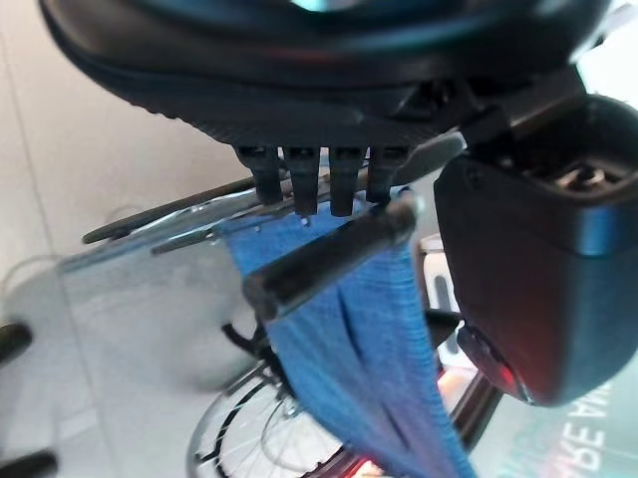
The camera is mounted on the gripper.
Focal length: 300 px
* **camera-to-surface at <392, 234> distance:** 166 millimetres
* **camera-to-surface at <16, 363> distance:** 558 millimetres
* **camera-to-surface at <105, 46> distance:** 41 millimetres
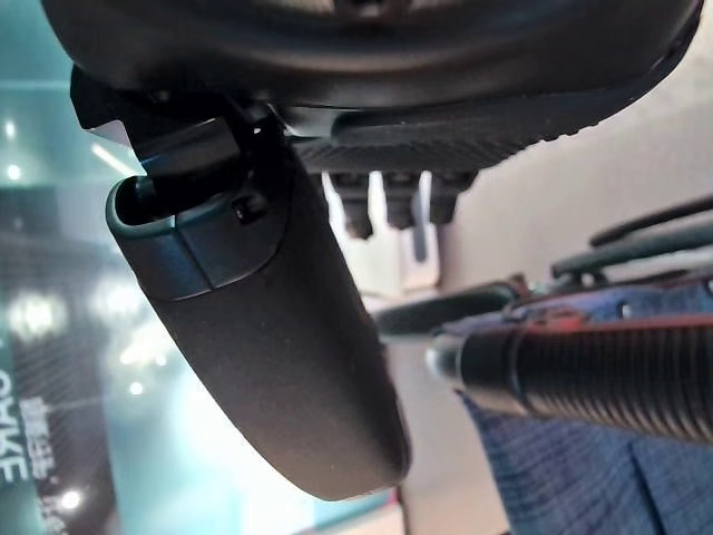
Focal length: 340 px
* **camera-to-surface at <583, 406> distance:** 78 millimetres
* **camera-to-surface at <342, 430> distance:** 83 millimetres
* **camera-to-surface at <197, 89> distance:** 51 millimetres
